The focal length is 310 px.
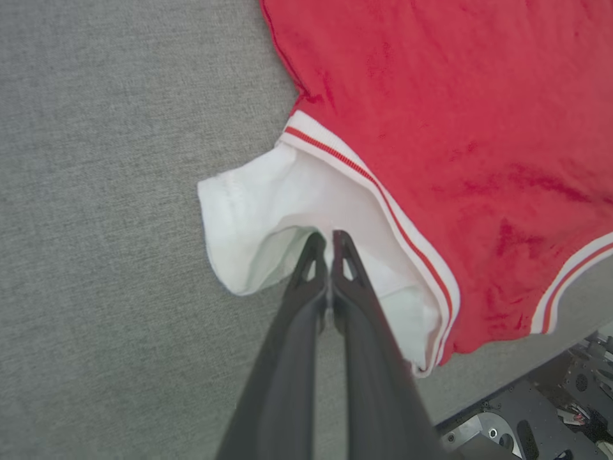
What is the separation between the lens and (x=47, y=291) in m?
0.12

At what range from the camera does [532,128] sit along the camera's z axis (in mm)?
185

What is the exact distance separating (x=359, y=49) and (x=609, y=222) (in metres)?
0.20

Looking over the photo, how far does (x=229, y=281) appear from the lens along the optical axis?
5.45 inches

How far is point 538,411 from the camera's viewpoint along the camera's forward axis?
1.343 feet

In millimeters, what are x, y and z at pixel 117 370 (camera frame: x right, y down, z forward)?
(-77, 57, 129)

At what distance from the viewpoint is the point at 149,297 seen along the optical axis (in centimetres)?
13.3

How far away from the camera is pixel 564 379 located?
0.39m

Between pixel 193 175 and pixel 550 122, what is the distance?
217 mm

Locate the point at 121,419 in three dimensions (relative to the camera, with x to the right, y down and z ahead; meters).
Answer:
(-0.076, 0.078, 0.129)

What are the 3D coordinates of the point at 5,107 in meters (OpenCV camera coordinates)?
(-0.124, -0.050, 0.124)

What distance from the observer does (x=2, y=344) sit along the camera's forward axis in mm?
118

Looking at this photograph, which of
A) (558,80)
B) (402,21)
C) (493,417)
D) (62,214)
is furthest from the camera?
(493,417)

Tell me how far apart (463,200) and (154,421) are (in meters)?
0.18

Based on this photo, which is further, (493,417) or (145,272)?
(493,417)

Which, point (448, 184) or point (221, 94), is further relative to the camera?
point (448, 184)

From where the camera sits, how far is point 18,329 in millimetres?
120

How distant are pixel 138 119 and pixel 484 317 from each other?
0.655ft

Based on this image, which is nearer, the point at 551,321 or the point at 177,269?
the point at 177,269

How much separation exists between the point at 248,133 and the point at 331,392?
0.13 meters

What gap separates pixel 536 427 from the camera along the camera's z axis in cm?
40.3

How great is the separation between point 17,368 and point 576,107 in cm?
32.9

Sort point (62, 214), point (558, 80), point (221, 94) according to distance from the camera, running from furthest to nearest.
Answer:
point (558, 80), point (221, 94), point (62, 214)
